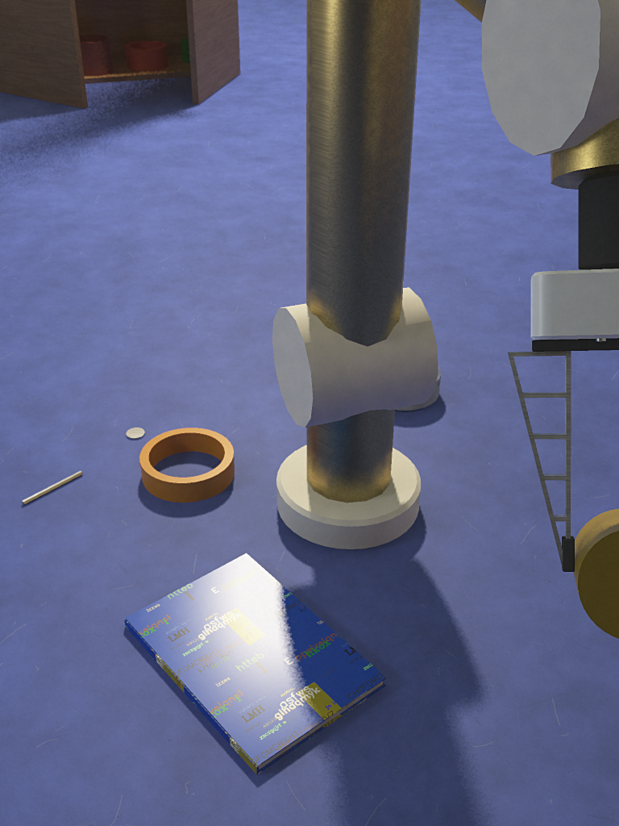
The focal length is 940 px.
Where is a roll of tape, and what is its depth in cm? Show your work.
Position in the image: (190, 484)
Edge pixels: (141, 469), (233, 460)
Size in the image = √((233 - 141)² + (469 - 460)²) = 92 px
Actual size ≈ 9.1 cm
Depth = focal length × actual size / size in the image = 940 × 9.1 / 92 = 93.0 cm
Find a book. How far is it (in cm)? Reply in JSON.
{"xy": [254, 660], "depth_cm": 74.0}
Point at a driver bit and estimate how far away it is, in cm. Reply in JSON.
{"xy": [51, 488], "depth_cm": 93.0}
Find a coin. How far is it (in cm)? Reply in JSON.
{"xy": [135, 433], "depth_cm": 101.1}
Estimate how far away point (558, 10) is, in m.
0.433
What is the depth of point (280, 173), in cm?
169.8
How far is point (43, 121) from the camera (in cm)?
195.4
